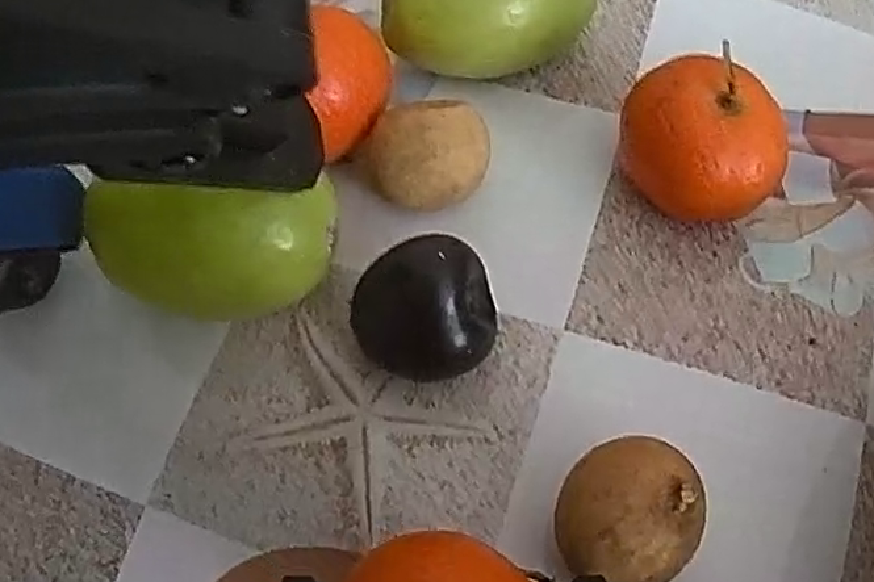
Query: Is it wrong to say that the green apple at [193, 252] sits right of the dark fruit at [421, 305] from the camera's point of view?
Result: yes
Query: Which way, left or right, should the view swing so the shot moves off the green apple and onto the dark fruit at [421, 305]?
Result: right
